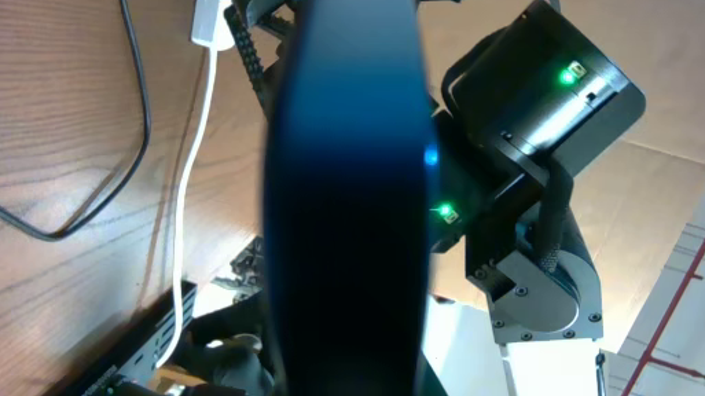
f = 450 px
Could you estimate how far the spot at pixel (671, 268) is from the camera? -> About 2.867 m
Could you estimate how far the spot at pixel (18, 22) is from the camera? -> About 0.258 m
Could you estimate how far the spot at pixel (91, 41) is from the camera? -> About 0.318 m
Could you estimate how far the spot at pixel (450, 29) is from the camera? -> About 0.786 m
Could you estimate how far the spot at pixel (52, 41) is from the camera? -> About 0.285 m
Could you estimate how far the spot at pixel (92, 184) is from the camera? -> About 0.369 m
